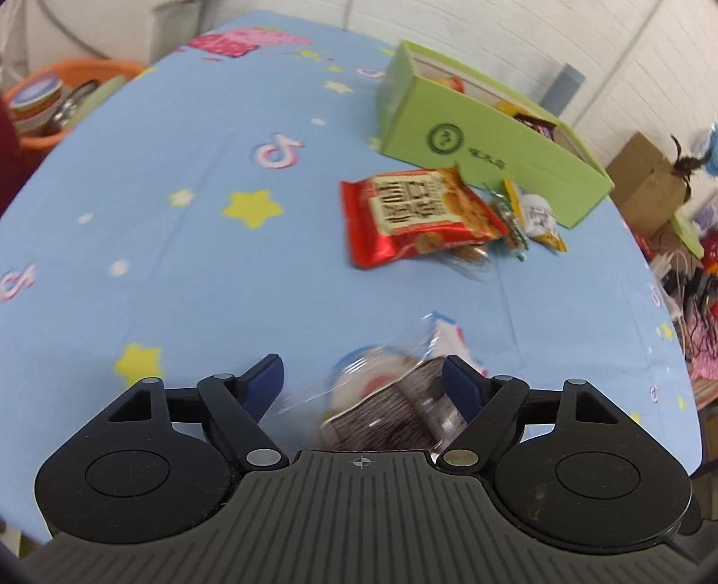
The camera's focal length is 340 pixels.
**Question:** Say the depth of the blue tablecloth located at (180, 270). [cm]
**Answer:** Roughly 17.8cm.

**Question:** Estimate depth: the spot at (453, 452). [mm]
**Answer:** Roughly 62mm.

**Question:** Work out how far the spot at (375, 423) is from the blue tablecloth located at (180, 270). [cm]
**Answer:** Roughly 14.0cm.

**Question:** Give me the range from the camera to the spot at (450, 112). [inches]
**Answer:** Roughly 10.7in.

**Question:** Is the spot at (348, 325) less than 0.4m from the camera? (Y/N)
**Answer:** Y.

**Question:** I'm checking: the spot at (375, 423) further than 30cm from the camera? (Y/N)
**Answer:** N.

